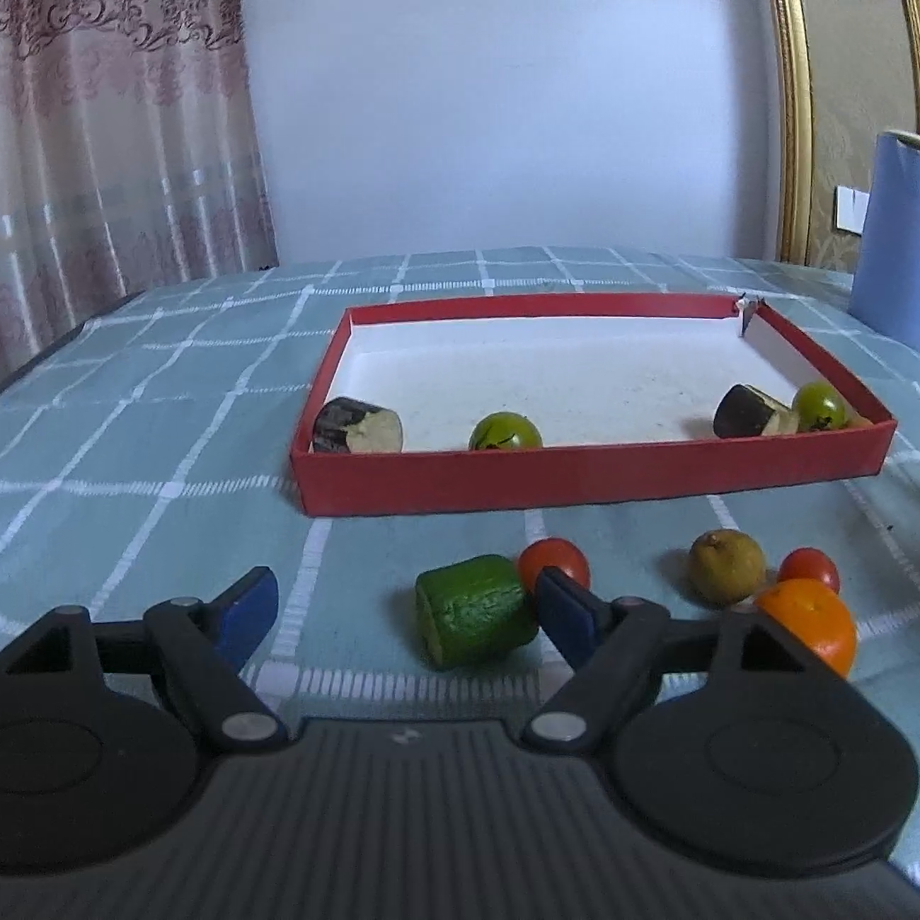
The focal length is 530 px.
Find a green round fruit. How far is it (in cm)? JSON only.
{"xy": [504, 429], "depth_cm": 21.7}
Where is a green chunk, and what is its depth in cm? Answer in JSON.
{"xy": [473, 614], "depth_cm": 15.1}
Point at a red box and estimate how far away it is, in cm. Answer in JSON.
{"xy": [421, 480], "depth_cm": 21.4}
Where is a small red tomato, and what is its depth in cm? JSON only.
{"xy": [802, 563], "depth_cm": 14.8}
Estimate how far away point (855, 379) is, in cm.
23.2
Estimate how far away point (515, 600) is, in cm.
15.2
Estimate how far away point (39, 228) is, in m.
0.72
